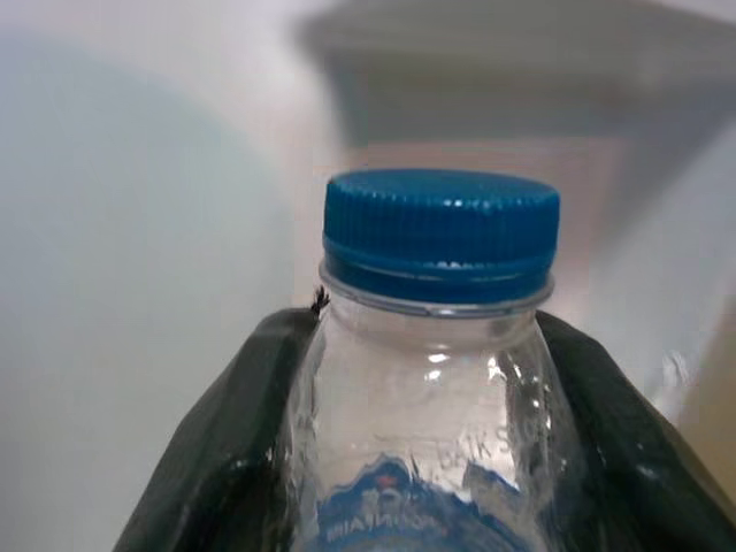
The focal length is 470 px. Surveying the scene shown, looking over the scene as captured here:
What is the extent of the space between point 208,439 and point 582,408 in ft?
0.17

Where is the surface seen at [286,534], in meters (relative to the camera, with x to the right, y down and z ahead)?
(-0.013, 0.041, 0.073)

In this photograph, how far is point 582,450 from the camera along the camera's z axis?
0.206ft

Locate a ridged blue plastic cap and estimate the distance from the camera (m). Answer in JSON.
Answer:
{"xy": [441, 229], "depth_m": 0.060}

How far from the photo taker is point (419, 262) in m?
0.06

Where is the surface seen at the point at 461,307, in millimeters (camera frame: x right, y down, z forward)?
(12, 5, 65)

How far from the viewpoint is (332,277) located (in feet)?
0.23

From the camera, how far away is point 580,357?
0.232 ft

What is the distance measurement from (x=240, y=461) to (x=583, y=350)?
52 millimetres

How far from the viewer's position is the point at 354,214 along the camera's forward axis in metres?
0.06

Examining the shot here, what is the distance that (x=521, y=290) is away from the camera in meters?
0.07

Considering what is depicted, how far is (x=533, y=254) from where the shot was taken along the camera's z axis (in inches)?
2.61

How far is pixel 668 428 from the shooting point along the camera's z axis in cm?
6.4
